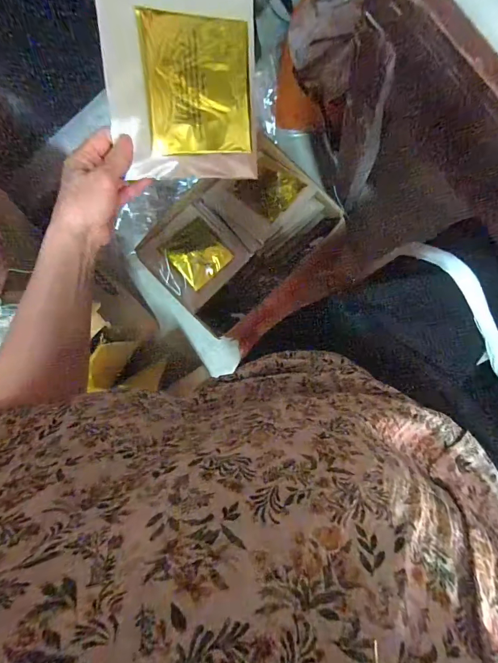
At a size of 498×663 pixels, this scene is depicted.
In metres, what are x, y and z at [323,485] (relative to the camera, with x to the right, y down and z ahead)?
(0.039, 0.080, 0.188)

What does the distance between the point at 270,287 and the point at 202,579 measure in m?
0.654

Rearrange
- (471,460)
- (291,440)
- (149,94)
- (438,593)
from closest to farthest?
1. (438,593)
2. (291,440)
3. (471,460)
4. (149,94)

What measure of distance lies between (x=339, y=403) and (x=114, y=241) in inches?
34.33

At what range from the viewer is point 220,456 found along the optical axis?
206 mm

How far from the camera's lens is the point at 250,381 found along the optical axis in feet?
1.243

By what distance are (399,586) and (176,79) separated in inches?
18.62

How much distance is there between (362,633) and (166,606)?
0.077 meters

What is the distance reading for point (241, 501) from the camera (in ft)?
0.582

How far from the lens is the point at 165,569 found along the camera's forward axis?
141 mm

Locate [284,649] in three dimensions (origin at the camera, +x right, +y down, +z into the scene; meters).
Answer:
(0.013, 0.114, 0.131)

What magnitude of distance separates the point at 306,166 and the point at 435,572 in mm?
1020

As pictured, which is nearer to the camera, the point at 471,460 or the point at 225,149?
the point at 471,460

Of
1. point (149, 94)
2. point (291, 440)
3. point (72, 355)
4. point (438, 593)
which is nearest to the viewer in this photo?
point (438, 593)

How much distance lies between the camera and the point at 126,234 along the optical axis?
0.973 metres

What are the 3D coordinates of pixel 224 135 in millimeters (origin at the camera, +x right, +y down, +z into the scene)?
(-29, -235, 414)

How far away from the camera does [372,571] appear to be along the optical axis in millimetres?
161

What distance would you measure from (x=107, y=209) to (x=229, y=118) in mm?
181

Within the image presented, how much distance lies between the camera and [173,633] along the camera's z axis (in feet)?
0.410

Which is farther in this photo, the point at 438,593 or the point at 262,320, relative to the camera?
the point at 262,320

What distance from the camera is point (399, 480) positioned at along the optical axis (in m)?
0.205

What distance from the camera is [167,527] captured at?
15.9 cm

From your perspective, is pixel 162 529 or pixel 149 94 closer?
pixel 162 529
